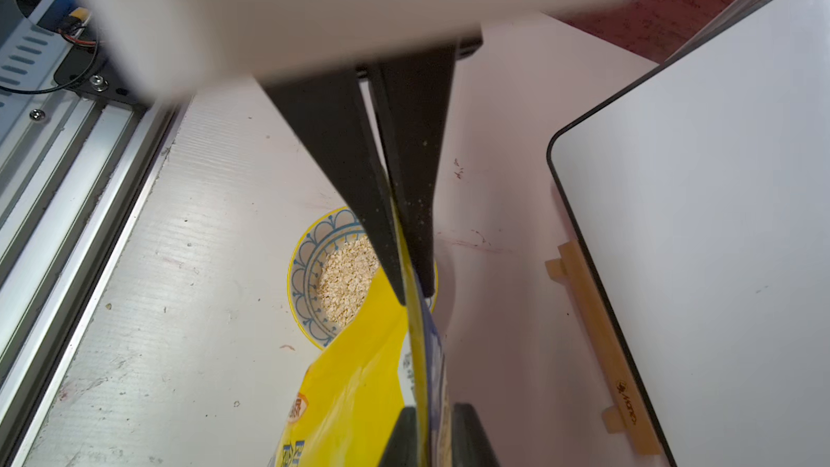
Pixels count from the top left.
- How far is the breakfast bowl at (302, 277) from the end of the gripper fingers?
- 21.8 centimeters
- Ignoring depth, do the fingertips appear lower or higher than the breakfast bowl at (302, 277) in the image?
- lower
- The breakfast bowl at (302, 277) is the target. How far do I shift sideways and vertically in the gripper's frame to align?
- left 10.8 centimeters, down 7.4 centimeters
